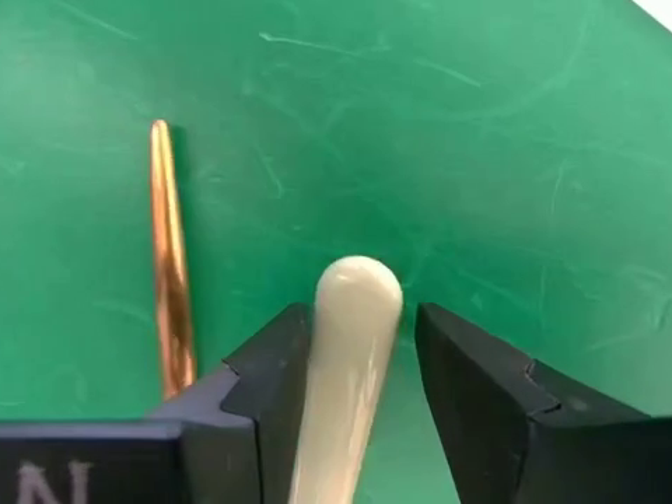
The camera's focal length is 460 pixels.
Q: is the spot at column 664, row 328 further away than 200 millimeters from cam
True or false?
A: False.
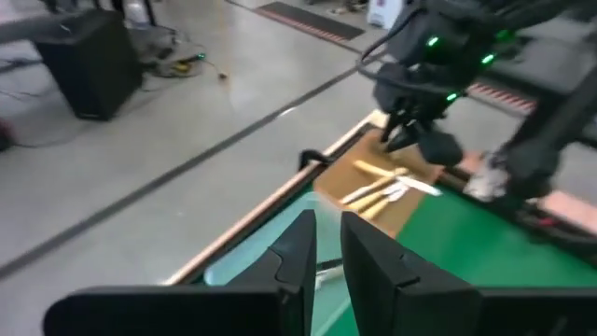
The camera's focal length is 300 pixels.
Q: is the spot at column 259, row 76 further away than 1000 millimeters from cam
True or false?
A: True.
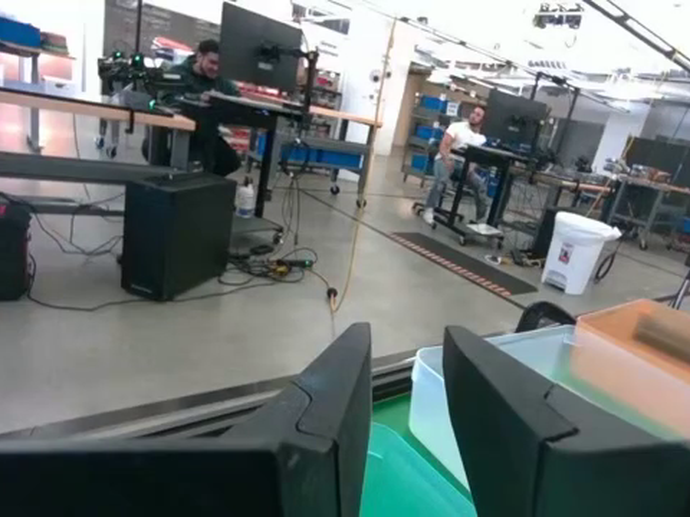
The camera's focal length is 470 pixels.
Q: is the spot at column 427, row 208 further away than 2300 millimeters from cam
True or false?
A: True.
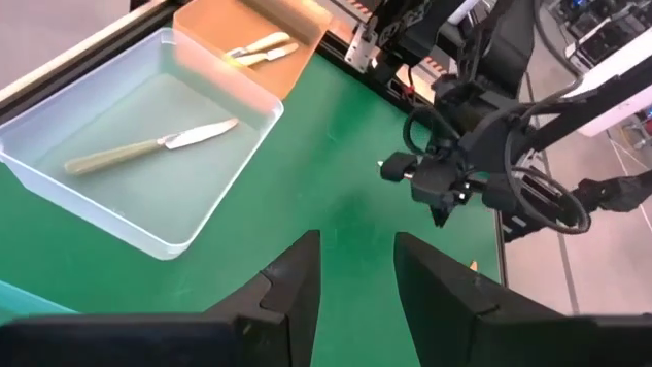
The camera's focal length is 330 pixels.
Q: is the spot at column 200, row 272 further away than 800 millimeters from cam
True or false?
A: False.
